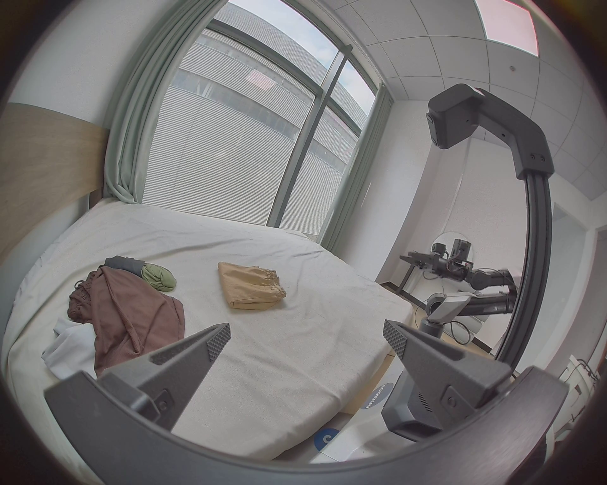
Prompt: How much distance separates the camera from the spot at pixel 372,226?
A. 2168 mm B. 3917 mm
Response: A.

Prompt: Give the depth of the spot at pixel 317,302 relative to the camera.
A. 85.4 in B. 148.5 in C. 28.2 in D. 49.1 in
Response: C.

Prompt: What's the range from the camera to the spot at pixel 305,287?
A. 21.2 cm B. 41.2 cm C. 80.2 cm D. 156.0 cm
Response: C.

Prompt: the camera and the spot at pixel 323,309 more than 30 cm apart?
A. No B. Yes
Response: B.

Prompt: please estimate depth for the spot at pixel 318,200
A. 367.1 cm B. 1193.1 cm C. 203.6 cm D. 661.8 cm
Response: C.

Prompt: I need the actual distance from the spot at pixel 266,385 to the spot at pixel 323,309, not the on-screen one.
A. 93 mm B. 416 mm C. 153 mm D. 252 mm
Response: B.

